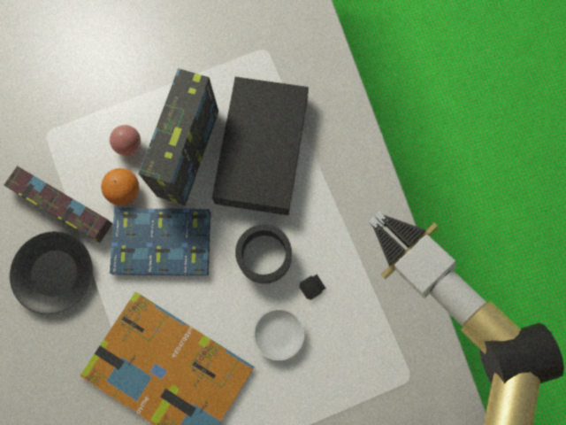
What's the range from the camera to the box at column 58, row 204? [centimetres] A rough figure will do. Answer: 115 cm
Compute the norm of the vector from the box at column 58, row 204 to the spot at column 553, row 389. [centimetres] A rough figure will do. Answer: 139 cm
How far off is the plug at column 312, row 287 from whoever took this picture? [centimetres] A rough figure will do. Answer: 114 cm
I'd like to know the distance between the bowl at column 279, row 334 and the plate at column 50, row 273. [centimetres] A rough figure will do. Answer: 42 cm
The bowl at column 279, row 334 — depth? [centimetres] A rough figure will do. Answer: 112 cm
